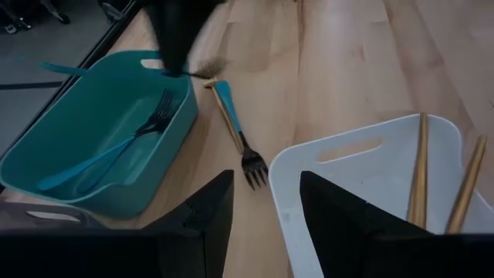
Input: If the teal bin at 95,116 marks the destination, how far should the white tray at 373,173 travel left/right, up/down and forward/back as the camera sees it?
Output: left: 32.5 centimetres, up: 6.3 centimetres, forward: 10.1 centimetres
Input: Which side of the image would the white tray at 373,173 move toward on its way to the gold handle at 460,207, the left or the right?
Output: right
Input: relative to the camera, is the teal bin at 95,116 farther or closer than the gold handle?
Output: farther
